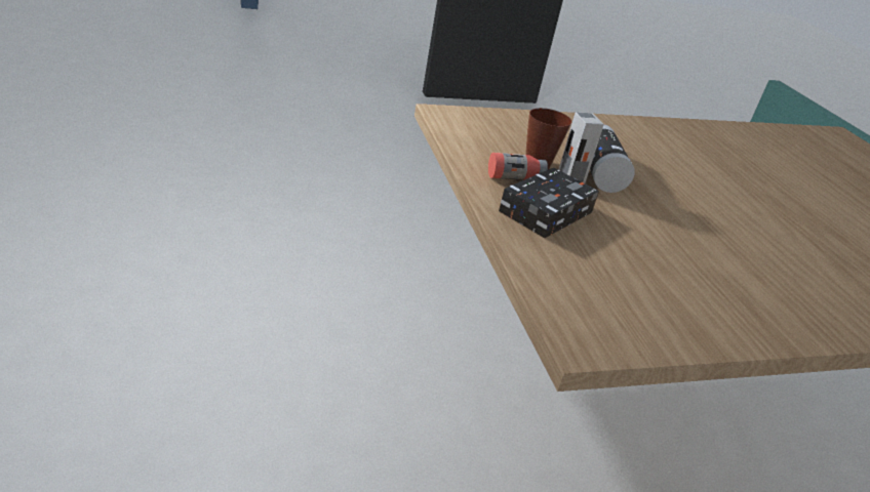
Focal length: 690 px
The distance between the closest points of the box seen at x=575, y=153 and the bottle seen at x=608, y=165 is 1.1 cm.
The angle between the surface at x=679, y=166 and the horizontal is 0 deg.
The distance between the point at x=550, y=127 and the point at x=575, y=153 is 6.1 cm.
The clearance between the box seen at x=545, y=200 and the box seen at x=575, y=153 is 3.3 cm.
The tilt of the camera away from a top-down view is 57 deg.
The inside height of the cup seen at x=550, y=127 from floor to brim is 9.2 cm.
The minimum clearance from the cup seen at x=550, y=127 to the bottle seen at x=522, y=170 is 1.6 cm.
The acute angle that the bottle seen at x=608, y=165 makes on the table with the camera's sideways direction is 89 deg.
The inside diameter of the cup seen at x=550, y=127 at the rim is 7.3 cm.
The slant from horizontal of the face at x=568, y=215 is 90 deg.
